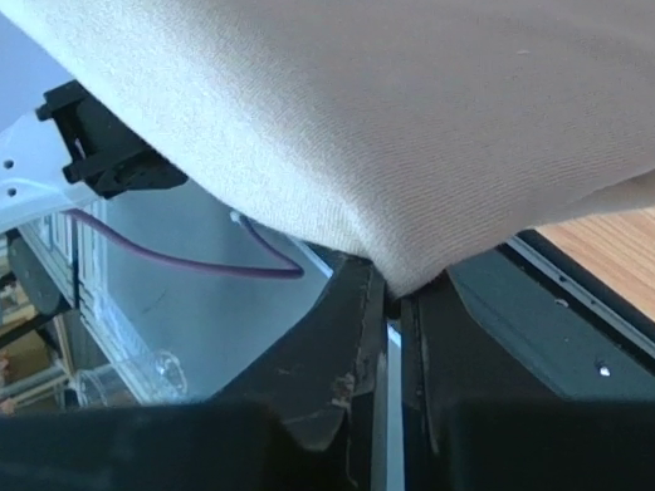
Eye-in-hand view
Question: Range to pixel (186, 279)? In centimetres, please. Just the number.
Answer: 85.5

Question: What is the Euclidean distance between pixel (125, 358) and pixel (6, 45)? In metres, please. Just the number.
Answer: 0.430

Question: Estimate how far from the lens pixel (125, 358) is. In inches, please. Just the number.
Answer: 42.7

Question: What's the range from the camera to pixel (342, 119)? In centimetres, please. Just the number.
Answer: 13.1

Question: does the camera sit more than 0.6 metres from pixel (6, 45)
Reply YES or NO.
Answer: YES.

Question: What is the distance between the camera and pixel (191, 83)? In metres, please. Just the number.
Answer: 0.140

